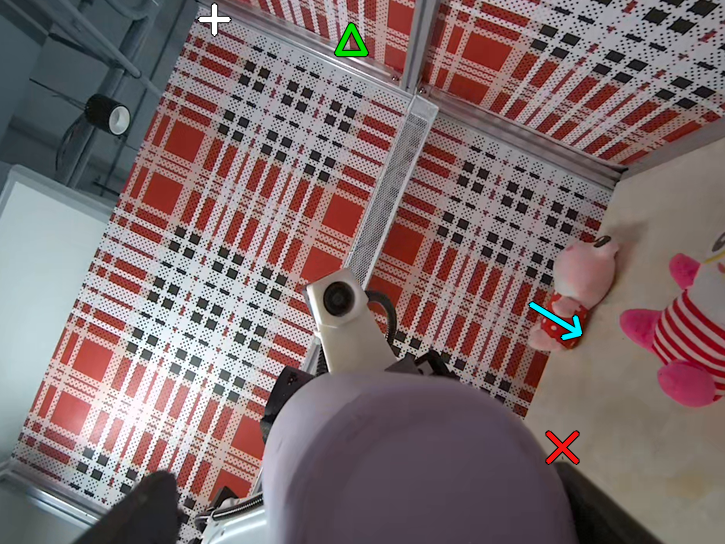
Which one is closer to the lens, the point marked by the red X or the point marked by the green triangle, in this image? The point marked by the red X
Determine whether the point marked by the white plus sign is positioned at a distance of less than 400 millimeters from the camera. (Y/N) N
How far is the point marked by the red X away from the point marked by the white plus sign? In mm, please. 1008 millimeters
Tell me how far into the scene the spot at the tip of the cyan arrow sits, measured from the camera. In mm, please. 664 millimeters
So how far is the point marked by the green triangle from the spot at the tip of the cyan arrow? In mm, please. 657 millimeters
